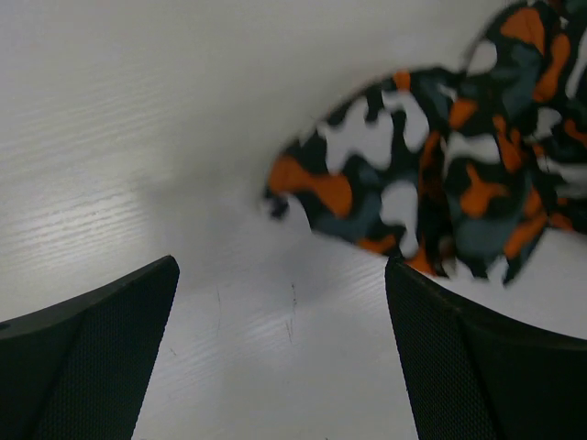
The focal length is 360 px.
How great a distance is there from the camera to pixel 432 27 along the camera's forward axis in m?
0.26

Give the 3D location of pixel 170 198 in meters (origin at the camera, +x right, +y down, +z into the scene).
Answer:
(-0.078, -0.016, 0.228)

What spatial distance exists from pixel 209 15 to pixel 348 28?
0.302ft

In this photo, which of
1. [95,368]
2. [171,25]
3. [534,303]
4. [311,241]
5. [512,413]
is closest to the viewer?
[512,413]

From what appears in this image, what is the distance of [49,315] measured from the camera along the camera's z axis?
0.278 ft

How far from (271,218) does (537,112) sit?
19.5cm

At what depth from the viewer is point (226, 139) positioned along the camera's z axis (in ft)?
0.76

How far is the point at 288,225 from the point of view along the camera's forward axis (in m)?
0.25

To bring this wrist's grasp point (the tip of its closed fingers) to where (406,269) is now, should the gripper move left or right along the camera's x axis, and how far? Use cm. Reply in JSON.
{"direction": "right", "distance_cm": 4.6}

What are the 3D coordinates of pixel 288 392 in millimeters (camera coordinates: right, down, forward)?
(-4, 127, 269)

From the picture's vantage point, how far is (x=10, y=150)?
20.1 centimetres

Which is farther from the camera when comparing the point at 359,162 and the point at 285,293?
the point at 285,293

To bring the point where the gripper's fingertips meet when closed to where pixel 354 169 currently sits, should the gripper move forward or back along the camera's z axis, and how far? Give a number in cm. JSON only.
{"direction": "forward", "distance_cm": 6.6}

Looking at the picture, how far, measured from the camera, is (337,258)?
26.4 cm

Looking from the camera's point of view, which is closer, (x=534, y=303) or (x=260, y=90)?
(x=260, y=90)

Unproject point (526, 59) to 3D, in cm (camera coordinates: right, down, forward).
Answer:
(15.6, -11.0, 23.8)

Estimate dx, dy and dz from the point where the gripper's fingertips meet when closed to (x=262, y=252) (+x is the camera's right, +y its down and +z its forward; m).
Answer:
(-0.015, 0.003, 0.099)

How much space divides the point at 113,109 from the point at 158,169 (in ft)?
0.14

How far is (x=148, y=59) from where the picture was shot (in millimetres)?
214

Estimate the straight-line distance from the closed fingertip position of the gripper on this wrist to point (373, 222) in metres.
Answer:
0.10

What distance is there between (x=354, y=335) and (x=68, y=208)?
0.21 m

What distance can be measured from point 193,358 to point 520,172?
0.802 ft

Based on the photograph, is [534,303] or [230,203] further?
[534,303]

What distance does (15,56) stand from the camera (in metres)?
0.20

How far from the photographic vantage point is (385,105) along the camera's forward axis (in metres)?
0.22

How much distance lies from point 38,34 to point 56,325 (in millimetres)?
196

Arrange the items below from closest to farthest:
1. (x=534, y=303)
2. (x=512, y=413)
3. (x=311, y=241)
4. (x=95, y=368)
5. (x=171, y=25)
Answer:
1. (x=512, y=413)
2. (x=95, y=368)
3. (x=171, y=25)
4. (x=311, y=241)
5. (x=534, y=303)
